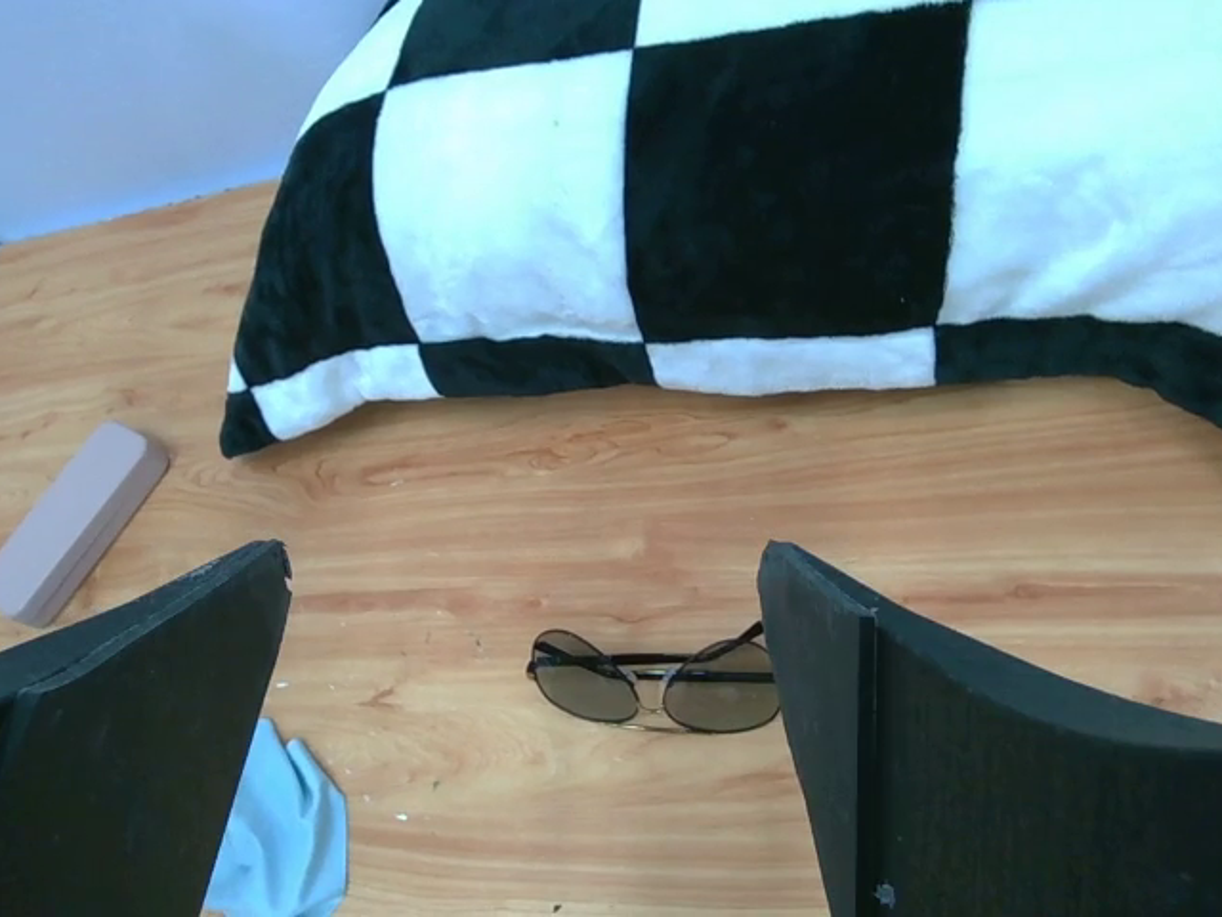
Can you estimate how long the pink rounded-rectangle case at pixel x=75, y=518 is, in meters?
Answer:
0.163
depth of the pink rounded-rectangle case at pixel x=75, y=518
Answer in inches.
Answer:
24.5
